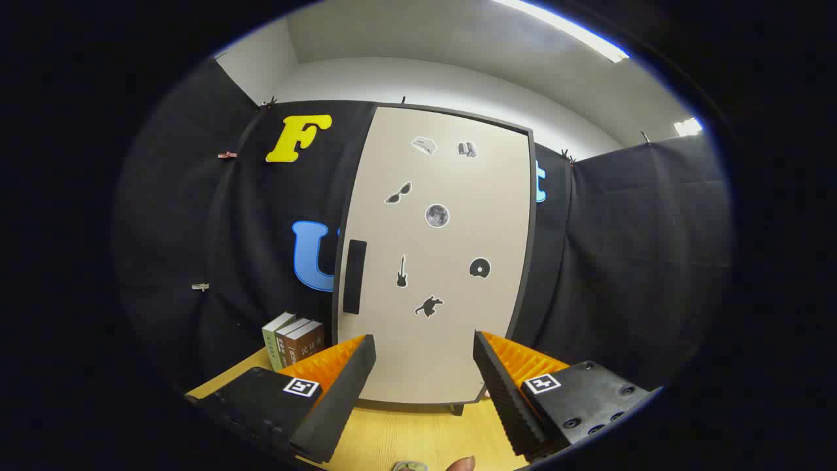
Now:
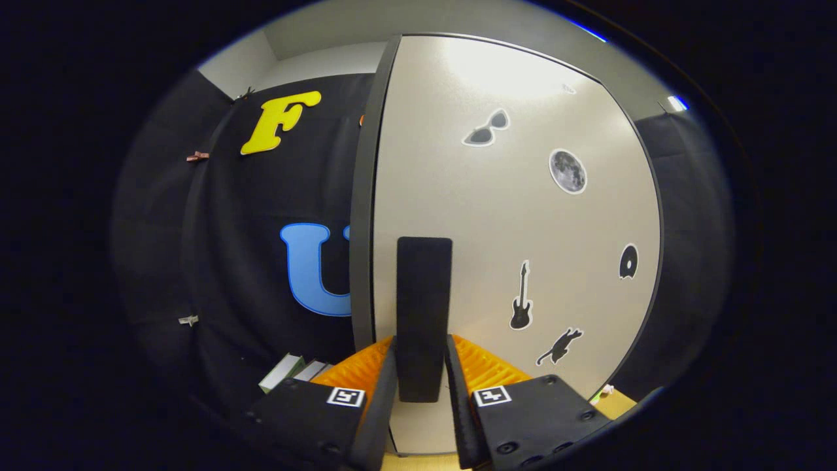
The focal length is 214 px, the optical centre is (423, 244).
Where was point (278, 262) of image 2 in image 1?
[288, 248]
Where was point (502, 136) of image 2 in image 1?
[404, 198]
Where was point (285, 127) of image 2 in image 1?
[302, 144]
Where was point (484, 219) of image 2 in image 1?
[388, 234]
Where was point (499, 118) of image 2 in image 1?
[406, 188]
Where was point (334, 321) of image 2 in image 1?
[322, 293]
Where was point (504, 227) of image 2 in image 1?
[396, 237]
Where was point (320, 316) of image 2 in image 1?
[312, 289]
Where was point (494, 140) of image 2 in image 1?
[399, 201]
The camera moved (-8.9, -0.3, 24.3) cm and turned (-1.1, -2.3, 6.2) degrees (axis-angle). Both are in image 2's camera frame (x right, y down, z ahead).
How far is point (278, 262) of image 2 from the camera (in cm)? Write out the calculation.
Same point in image 1: (288, 248)
Lens distortion: too large to triangulate
Estimated depth ≈ 56.1 cm
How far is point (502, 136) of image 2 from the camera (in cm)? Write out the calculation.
Same point in image 1: (404, 198)
Lens distortion: too large to triangulate
Estimated depth ≈ 13.2 cm
